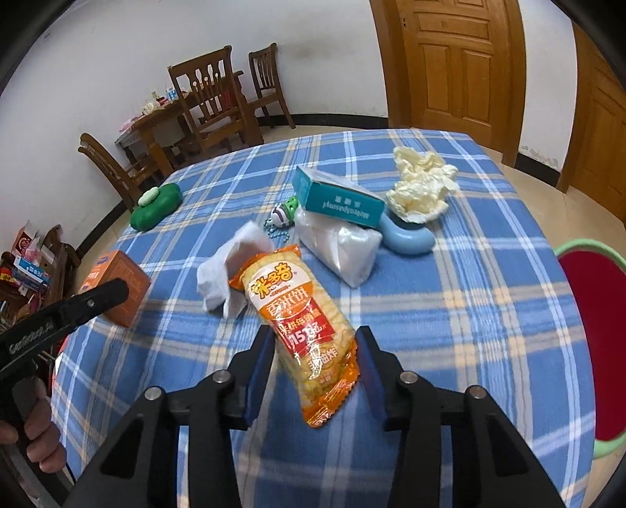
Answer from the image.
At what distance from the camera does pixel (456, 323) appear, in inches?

5 inches

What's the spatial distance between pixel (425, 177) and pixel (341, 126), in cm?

205 centimetres

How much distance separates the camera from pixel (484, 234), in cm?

16 centimetres

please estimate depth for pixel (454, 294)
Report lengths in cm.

13 centimetres

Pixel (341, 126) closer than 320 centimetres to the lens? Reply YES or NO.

YES

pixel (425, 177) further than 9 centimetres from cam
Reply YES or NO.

YES

